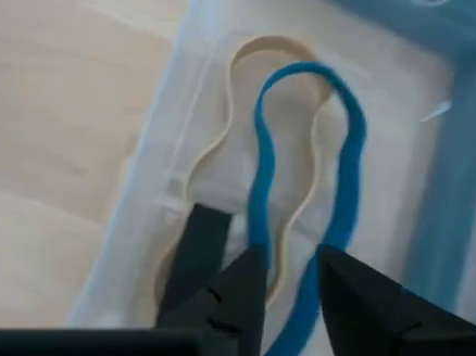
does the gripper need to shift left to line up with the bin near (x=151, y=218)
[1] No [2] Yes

[2]

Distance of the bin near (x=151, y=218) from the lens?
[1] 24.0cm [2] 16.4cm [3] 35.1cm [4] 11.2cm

[2]

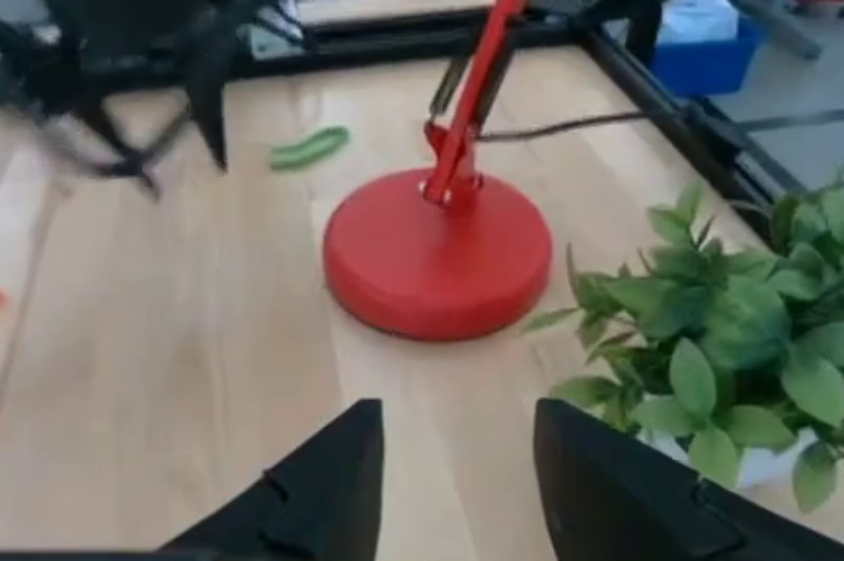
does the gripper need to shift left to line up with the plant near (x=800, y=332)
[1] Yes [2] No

[2]

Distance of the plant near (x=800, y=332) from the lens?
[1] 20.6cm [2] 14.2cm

[1]

